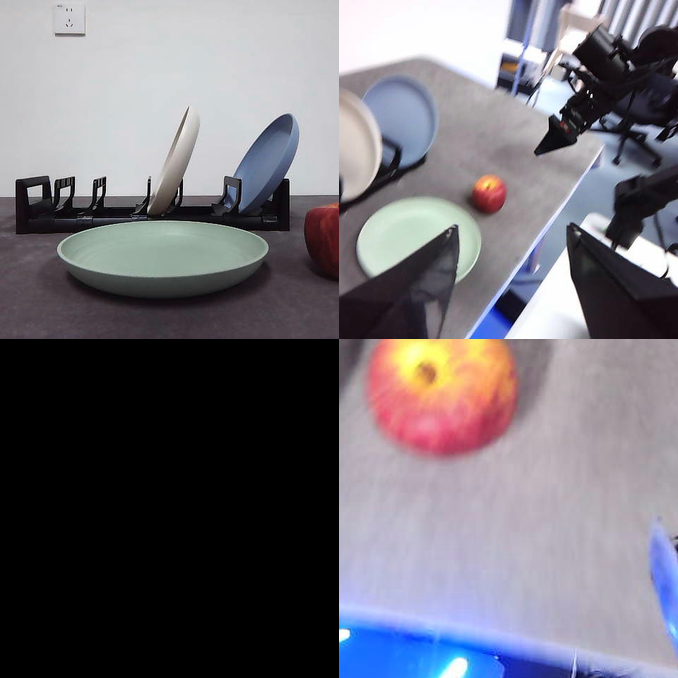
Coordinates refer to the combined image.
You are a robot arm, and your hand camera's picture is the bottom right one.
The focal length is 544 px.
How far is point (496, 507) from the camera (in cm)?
30.2
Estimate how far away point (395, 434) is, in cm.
25.7
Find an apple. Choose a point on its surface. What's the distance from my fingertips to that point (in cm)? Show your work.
Where the fingertips would meet: pixel (473, 547), depth ≈ 13.4 cm
Apple: pixel (442, 381), depth ≈ 25.1 cm
Forward = object depth - fingertip depth = 25.1 - 13.4 = 11.7 cm
Right of the fingertips ≈ -1.4 cm
Down from the fingertips ≈ -5.4 cm
Distance = sqrt(forward^2 + right^2 + down^2) = sqrt(11.7^2 + (-1.4)^2 + (-5.4)^2) = 13.0 cm
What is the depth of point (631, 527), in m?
0.286
